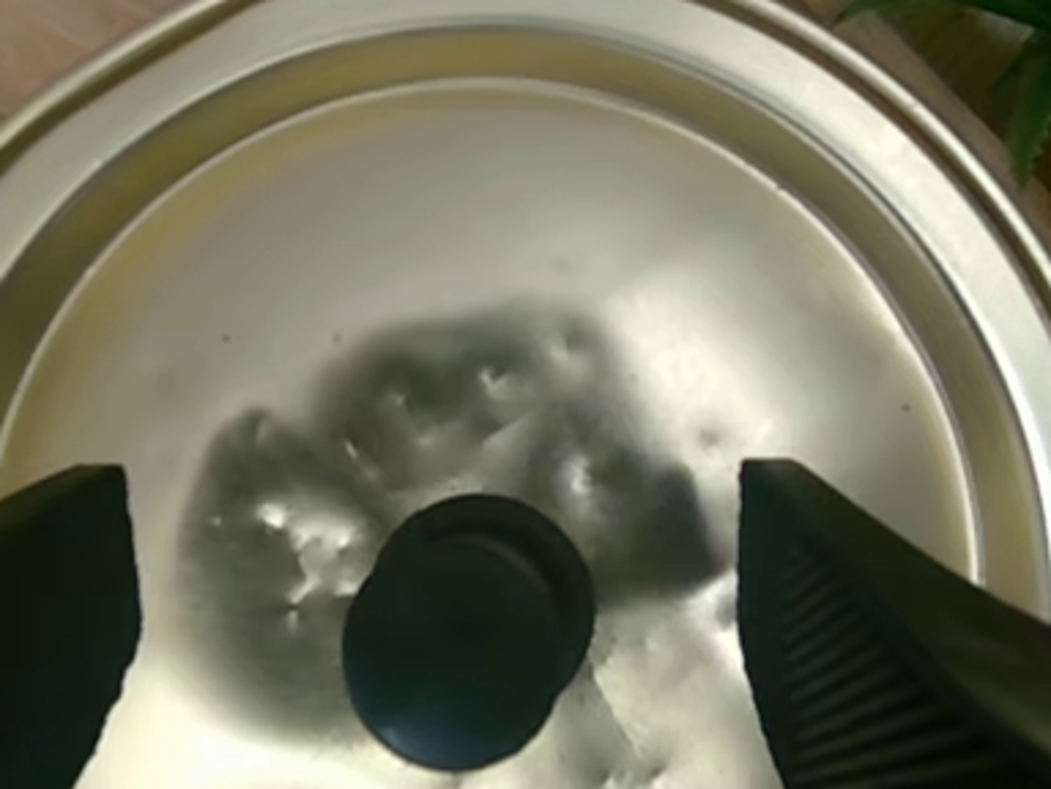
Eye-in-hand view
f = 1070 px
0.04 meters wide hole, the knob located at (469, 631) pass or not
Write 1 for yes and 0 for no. 1
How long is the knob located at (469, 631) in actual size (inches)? Probably 1.3 inches.
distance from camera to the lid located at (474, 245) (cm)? That's 14.0 centimeters.
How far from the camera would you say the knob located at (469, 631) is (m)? That's 0.108 meters.
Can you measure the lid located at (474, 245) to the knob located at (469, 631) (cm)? It's about 5.0 centimeters.
